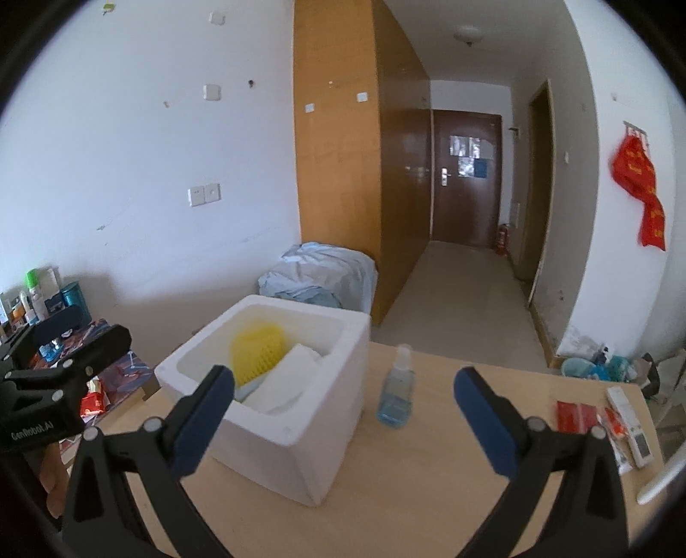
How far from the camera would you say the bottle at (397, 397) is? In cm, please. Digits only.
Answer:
30.3
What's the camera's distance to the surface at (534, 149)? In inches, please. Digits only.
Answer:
70.4
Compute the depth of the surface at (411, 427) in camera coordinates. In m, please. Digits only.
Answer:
0.318
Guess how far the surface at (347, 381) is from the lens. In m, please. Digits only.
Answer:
0.233
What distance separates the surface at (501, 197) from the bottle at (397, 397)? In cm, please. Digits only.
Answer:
377.9
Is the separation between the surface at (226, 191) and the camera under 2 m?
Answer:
Yes
